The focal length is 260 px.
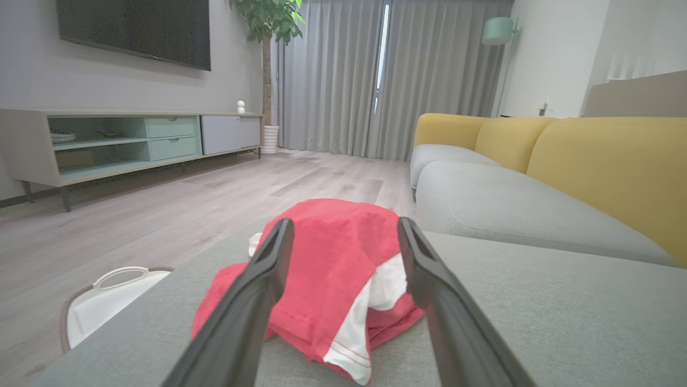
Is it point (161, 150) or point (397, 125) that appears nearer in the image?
point (161, 150)

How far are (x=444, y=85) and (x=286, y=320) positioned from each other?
3.792m

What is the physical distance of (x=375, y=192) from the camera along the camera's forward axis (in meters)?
2.120

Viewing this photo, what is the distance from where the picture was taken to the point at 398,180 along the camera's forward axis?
2549 mm

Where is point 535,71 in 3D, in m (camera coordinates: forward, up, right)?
(2.231, 1.177, 1.694)

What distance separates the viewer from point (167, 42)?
1949 mm

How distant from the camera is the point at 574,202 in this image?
0.878 m

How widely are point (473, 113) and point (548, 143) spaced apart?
2252 millimetres

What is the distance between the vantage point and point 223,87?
2738 mm

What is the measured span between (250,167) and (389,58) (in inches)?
91.78

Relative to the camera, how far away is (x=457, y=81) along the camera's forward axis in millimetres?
3305

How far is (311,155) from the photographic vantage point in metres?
3.634

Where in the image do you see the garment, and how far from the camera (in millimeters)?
(333, 269), 235 millimeters

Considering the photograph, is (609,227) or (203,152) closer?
(609,227)

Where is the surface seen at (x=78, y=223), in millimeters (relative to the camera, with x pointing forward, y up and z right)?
(1215, -86, -1283)

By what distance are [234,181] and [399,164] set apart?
2.070m

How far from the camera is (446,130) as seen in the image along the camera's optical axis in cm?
270.8

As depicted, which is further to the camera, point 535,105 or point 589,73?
point 535,105
